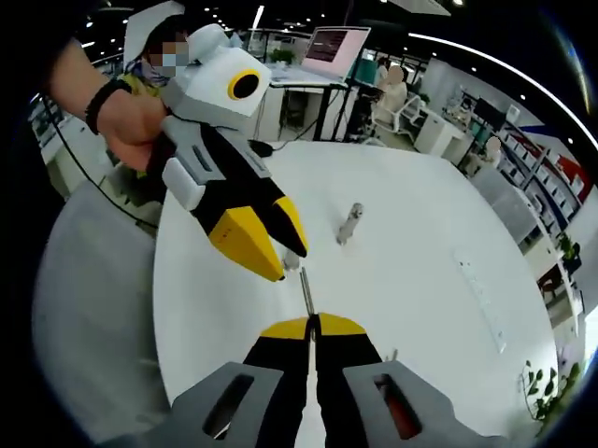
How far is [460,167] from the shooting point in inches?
116.45

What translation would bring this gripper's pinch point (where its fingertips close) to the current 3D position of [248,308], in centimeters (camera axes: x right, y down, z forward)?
(-8.2, 4.1, 10.3)

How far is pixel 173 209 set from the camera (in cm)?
29.8

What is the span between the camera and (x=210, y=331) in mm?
197

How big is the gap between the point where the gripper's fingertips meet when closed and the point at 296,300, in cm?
13.1

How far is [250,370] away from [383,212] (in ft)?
1.32

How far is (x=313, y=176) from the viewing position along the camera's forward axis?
432 millimetres

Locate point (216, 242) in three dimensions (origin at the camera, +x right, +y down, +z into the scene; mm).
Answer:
(-51, 8, 101)

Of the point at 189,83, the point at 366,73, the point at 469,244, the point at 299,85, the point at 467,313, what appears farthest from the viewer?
the point at 366,73

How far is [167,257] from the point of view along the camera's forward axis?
24.1 cm

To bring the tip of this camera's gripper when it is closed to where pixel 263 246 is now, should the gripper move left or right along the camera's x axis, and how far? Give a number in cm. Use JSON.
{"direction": "left", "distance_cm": 2.9}

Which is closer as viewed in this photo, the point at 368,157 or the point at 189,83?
the point at 189,83

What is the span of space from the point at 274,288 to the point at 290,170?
10.89 inches

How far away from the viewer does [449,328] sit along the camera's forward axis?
251mm

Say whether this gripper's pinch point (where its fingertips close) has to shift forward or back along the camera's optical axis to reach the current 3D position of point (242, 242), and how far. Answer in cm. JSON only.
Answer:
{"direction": "back", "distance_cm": 2.4}

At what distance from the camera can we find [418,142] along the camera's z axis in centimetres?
283.8

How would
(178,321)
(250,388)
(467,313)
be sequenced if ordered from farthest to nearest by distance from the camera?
1. (467,313)
2. (178,321)
3. (250,388)

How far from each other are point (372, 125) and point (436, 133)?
4.273ft

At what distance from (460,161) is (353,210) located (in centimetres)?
404.6

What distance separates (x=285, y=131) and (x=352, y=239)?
2419 mm

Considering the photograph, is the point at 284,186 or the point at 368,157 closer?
the point at 284,186

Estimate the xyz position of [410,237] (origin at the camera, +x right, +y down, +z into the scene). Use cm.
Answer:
(21.0, 2.0, 37.3)

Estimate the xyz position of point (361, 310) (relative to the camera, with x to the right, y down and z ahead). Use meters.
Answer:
(0.073, 0.117, 0.257)

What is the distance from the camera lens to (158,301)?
0.646 feet

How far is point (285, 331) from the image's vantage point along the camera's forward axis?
8.4cm

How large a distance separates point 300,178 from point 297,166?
48 mm

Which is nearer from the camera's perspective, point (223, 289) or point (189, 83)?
point (189, 83)
